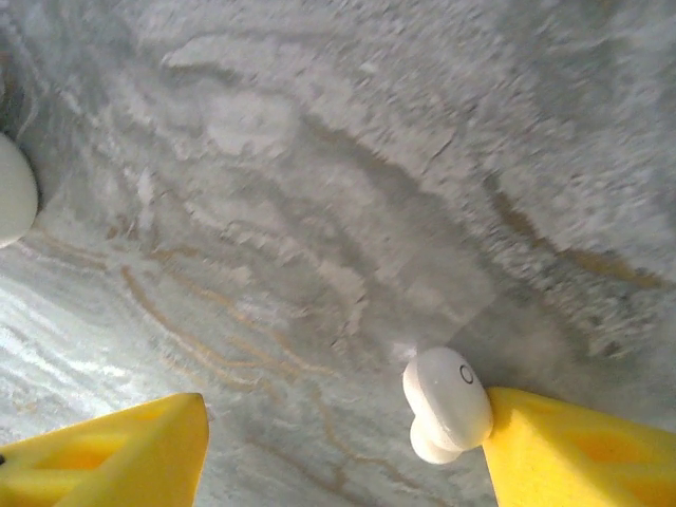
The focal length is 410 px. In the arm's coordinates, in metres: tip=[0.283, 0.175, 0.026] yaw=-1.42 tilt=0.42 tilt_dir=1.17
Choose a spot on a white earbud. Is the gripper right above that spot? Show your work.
White earbud: pixel (449, 406)
Spot straight below the gripper: (360, 383)
Error right in the picture: about 0.023 m
Error up in the picture: about 0.008 m, ignoring height (the point only appears below the landing spot because of the viewpoint)
Picture right, in the arm's axes = (cos(yaw), sin(yaw)) = (cos(-1.42), sin(-1.42)) = (0.150, -0.989)
Picture up, in the arm's axes = (-sin(yaw), cos(yaw)) = (0.989, 0.150)
Move = error right * picture right + error up * picture up = 0.023 * (0.150, -0.989) + 0.008 * (0.989, 0.150) = (0.011, -0.022) m
New position = tip + move = (0.283, 0.175) + (0.011, -0.022) = (0.294, 0.153) m
Distance to move = sqrt(0.011^2 + (-0.022)^2) = 0.025 m
Lined up (within 0.02 m)? 0.025 >= 0.02, so no
